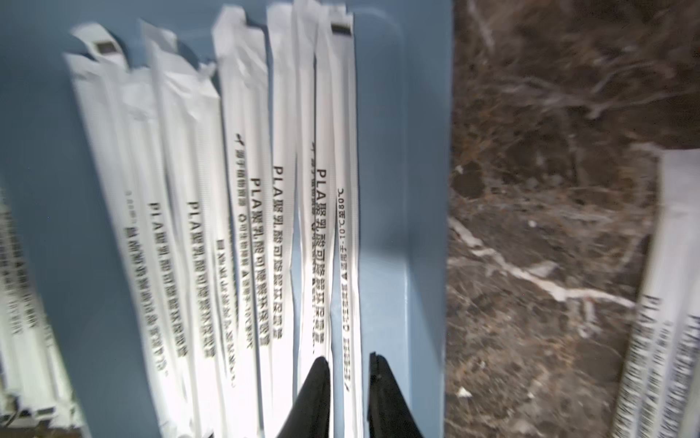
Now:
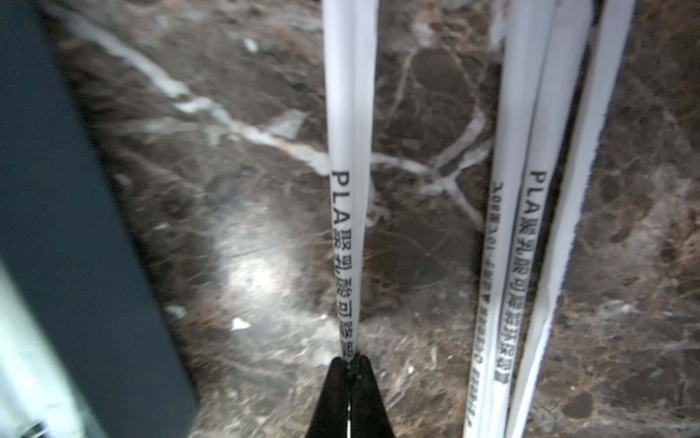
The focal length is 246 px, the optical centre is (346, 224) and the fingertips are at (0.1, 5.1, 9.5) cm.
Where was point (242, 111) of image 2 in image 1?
[513, 258]
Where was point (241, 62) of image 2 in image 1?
[522, 232]
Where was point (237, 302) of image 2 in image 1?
[467, 377]
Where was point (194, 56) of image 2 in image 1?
[492, 226]
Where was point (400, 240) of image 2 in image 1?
[604, 349]
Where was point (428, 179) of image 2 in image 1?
[634, 311]
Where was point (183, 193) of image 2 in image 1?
[456, 301]
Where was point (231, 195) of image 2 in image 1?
[488, 306]
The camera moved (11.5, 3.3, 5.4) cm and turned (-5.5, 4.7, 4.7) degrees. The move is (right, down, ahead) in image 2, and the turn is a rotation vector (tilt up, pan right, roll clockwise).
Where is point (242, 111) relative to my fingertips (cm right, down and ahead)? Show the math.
Same point in image 1: (513, 258)
Lens distortion: small
Without the rotation = (513, 258) rotated by (5.5, -4.7, -4.7) degrees = (485, 221)
Parallax in x = 485 − 242 = 243 px
Pixels from centre = 485 − 346 = 139 px
Depth = (focal length × move right − pixels from centre × move ahead) / parallax = (246 × 11.5 − 139 × 5.4) / 243 = (2829 − 750.6) / 243 = 2078.4 / 243 = 8.6 cm
Right of the camera ≈ -3.6 cm
Down from the camera ≈ -3.7 cm
Offset = (right, down, depth) − fingertips = (-3.6, -3.7, 8.6) − (0.1, 5.1, 9.5) = (-3.7, -8.8, -0.9) cm
Between the fingers? no
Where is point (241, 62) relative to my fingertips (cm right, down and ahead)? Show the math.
Same point in image 1: (522, 232)
Lens distortion: small
Without the rotation = (522, 232) rotated by (5.5, -4.7, -4.7) degrees = (493, 196)
Parallax in x = 493 − 241 = 252 px
Pixels from centre = 493 − 346 = 147 px
Depth = (focal length × move right − pixels from centre × move ahead) / parallax = (246 × 11.5 − 147 × 5.4) / 252 = (2829 − 793.8) / 252 = 2035.2 / 252 = 8.1 cm
Right of the camera ≈ -3.5 cm
Down from the camera ≈ -5.0 cm
Offset = (right, down, depth) − fingertips = (-3.5, -5.0, 8.1) − (0.1, 5.1, 9.5) = (-3.6, -10.1, -1.4) cm
Between the fingers? no
